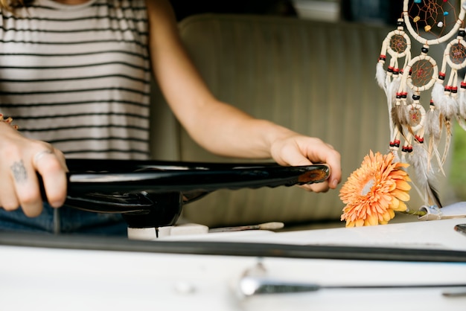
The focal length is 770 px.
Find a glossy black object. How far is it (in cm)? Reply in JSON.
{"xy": [168, 186], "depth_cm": 91.0}
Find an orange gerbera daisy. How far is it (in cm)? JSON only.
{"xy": [375, 191], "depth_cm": 106.2}
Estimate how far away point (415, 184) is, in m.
1.088
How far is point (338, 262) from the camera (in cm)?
87.2
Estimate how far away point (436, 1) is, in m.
1.064
